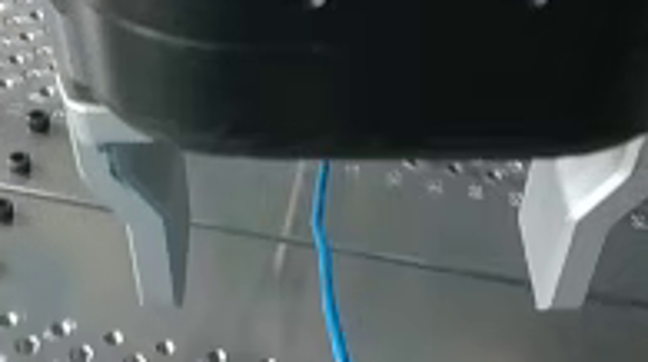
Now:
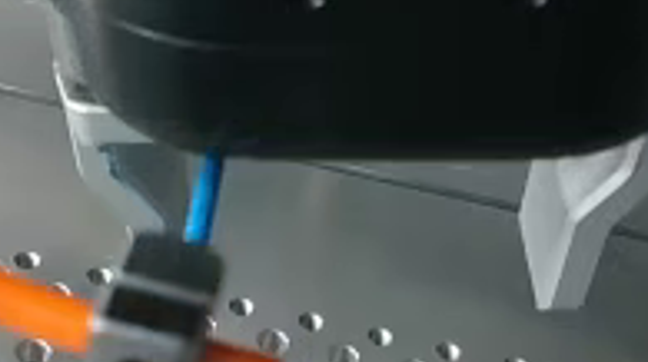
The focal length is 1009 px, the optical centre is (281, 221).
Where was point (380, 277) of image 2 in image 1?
[466, 356]
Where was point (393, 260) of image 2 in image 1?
[474, 341]
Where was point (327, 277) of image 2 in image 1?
[427, 358]
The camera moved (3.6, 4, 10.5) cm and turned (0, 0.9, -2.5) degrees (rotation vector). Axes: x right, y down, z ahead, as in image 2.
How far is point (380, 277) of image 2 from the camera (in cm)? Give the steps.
Same point in image 1: (466, 356)
Lens distortion: small
Without the rotation = (466, 356) rotated by (0, -0.9, 2.5) degrees = (444, 363)
Disparity in y = 363 − 277 = 86 px
Pixels from centre = 363 − 221 = 142 px
Depth = (focal length × move down − pixels from centre × move ahead) / disparity = (1009 × 4 − 142 × 10.5) / 86 = (4036 − 1491) / 86 = 2545 / 86 = 29.6 cm
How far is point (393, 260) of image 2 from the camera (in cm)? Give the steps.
Same point in image 1: (474, 341)
Lens distortion: small
Without the rotation = (474, 341) rotated by (0, -0.9, 2.5) degrees = (452, 349)
Disparity in y = 349 − 260 = 89 px
Pixels from centre = 349 − 221 = 128 px
Depth = (focal length × move down − pixels from centre × move ahead) / disparity = (1009 × 4 − 128 × 10.5) / 89 = (4036 − 1344) / 89 = 2692 / 89 = 30.2 cm
